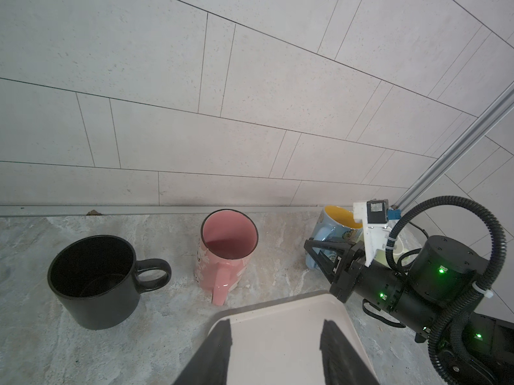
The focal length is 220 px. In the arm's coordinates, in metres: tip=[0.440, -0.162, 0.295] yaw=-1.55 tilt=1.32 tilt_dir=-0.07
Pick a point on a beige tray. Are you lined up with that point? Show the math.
Beige tray: pixel (278, 352)
Where the gripper would land, going straight down: below the image
Gap right in the image ≈ 0.100 m
Gap up in the image ≈ 0.070 m
Image right, in the arm's axes = (cos(yaw), sin(yaw)) = (cos(-1.55), sin(-1.55)) = (0.021, -1.000)
Image up, in the arm's axes = (-sin(yaw), cos(yaw)) = (1.000, 0.021)
Move = gap right × image right + gap up × image up = 0.100 × (0.021, -1.000) + 0.070 × (1.000, 0.021) = (0.072, -0.099) m
New position = tip + move = (0.440, -0.162) + (0.072, -0.099) = (0.512, -0.261) m
Distance to move = √(0.072² + (-0.099)²) = 0.122 m
Lined up (within 0.02 m)? 0.122 ≥ 0.02, so no
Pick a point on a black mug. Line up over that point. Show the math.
Black mug: pixel (92, 279)
Where the gripper would land, going straight down: below the image
Gap right in the image ≈ -0.186 m
Gap up in the image ≈ 0.125 m
Image right, in the arm's axes = (cos(yaw), sin(yaw)) = (cos(-1.55), sin(-1.55)) = (0.021, -1.000)
Image up, in the arm's axes = (-sin(yaw), cos(yaw)) = (1.000, 0.021)
Move = gap right × image right + gap up × image up = -0.186 × (0.021, -1.000) + 0.125 × (1.000, 0.021) = (0.121, 0.189) m
New position = tip + move = (0.440, -0.162) + (0.121, 0.189) = (0.561, 0.027) m
Distance to move = √(0.121² + 0.189²) = 0.224 m
Lined up to begin with (within 0.02 m)? 0.224 ≥ 0.02, so no
